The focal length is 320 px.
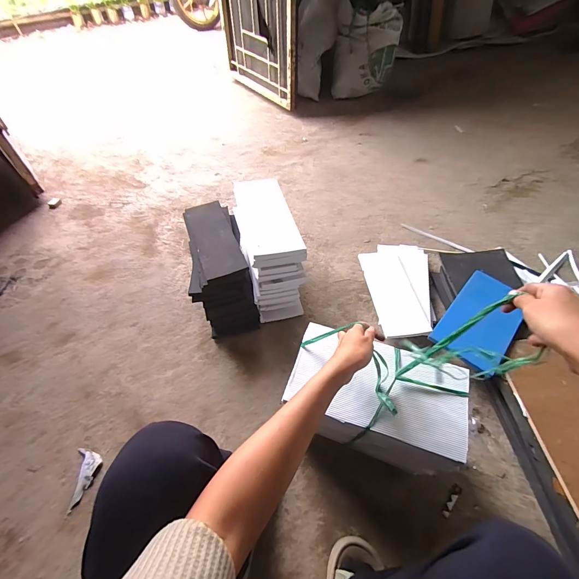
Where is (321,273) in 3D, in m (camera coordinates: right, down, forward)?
(0.099, -0.048, 0.986)

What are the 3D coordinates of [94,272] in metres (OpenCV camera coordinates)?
(-0.626, -0.055, 1.017)

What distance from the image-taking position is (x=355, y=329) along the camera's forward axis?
47.5cm

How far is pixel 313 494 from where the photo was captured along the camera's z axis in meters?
0.633

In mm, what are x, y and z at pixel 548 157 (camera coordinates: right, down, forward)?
(1155, -592, 1417)

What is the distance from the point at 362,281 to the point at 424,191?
57.1 centimetres

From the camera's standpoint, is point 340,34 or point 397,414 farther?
point 340,34

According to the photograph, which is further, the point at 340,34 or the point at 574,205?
the point at 340,34

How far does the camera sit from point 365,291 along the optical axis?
94.0 cm

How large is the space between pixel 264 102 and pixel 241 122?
0.229m

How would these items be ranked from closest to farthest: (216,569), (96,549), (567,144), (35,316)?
(216,569) → (96,549) → (35,316) → (567,144)

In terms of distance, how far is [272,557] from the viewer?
0.572 m

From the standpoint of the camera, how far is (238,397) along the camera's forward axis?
754mm

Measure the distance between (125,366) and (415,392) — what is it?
0.694 meters

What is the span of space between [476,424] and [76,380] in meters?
0.951

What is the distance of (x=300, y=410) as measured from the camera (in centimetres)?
33.9

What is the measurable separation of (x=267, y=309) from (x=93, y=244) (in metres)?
0.709

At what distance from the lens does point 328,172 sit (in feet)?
4.514

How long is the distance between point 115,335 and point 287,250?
54.7 centimetres

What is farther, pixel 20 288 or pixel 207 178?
pixel 207 178

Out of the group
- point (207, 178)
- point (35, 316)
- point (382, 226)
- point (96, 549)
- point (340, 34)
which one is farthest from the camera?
point (340, 34)

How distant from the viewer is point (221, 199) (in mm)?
1253

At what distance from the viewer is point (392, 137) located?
1572mm
